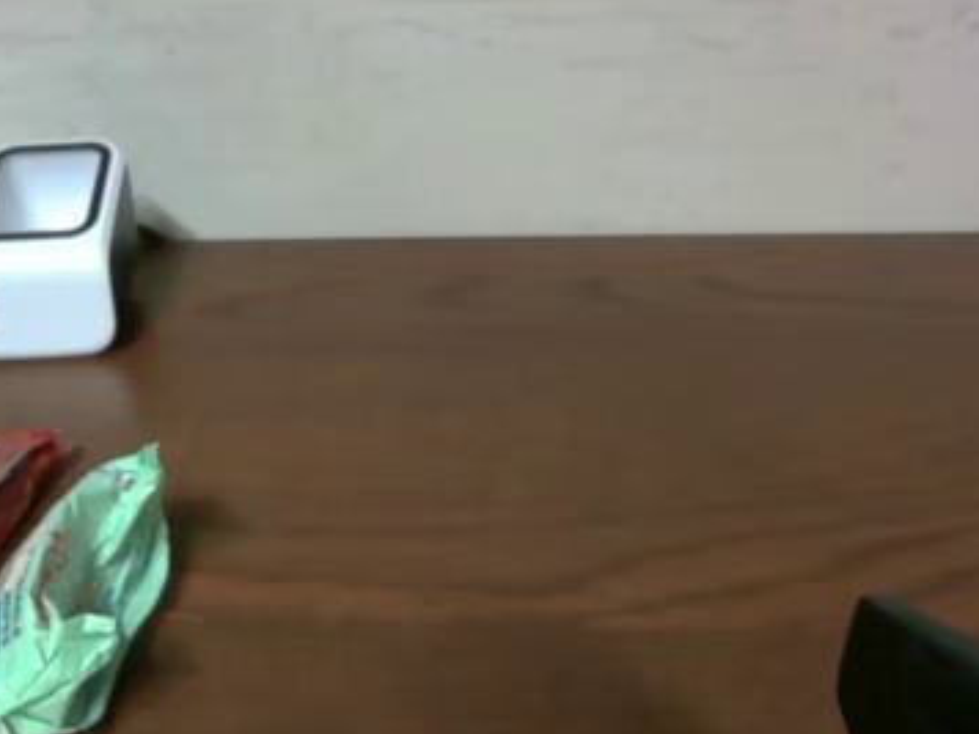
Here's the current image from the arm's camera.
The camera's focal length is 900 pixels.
The forward offset of the packet near [78, 589] from the gripper's fingertips along the approach axis is 16 cm.
Laterally, the packet near [78, 589] lies away from the gripper tips by 10 cm left.
